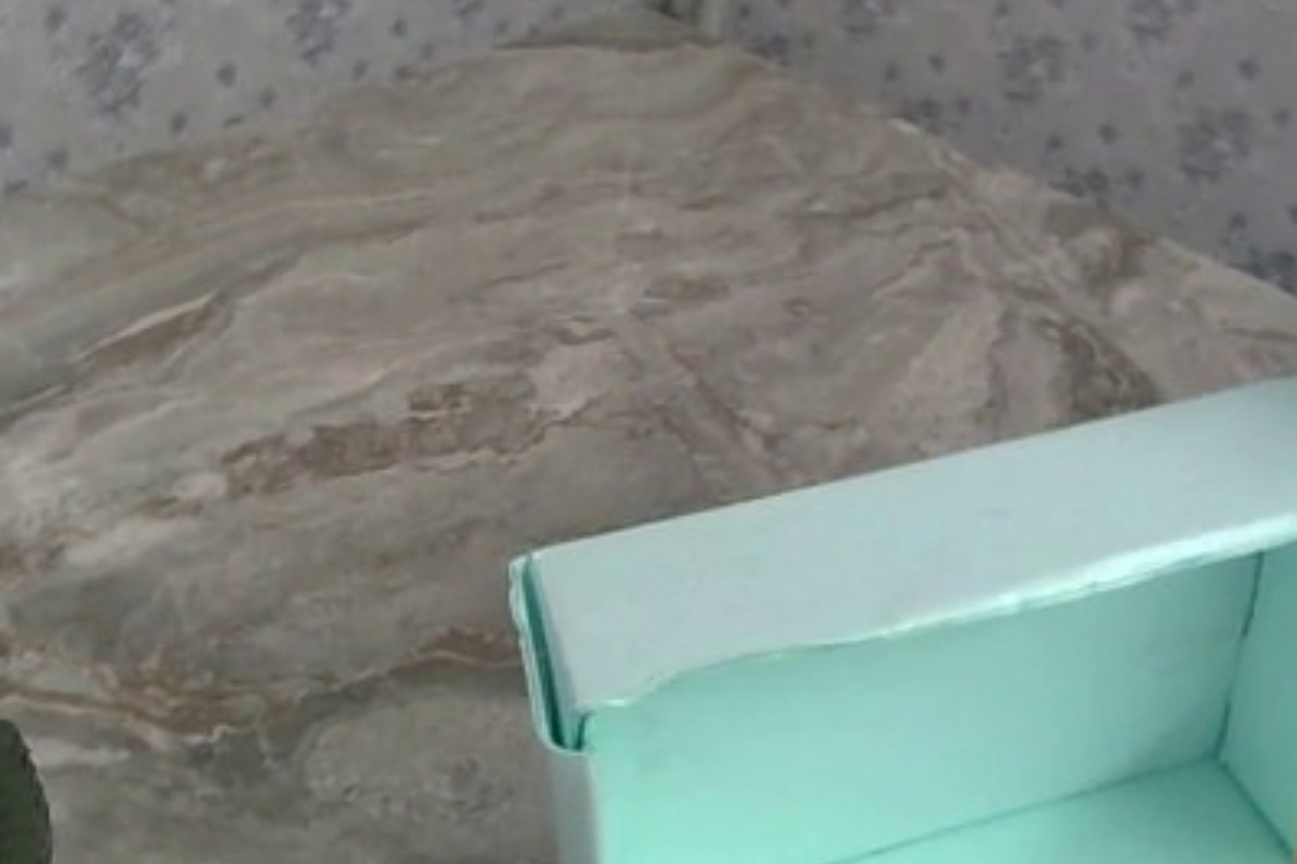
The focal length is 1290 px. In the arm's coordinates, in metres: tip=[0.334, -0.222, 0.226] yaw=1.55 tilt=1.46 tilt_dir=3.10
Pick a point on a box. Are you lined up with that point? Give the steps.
Box: pixel (986, 757)
Going straight down, the gripper lands: below the picture
Gap right in the picture ≈ 0.085 m
Gap up in the picture ≈ 0.110 m
Picture right, in the arm's axes = (cos(yaw), sin(yaw)) = (cos(1.55), sin(1.55)) = (0.021, 1.000)
Picture up, in the arm's axes = (-sin(yaw), cos(yaw)) = (-1.000, 0.021)
Move = gap right · picture right + gap up · picture up = 0.085 · (0.021, 1.000) + 0.110 · (-1.000, 0.021) = (-0.108, 0.087) m
Target = tip + move = (0.334, -0.222) + (-0.108, 0.087) = (0.226, -0.135) m
Length of the move = √((-0.108)² + 0.087²) = 0.139 m
Lined up (within 0.02 m)? 0.139 ≥ 0.02, so no
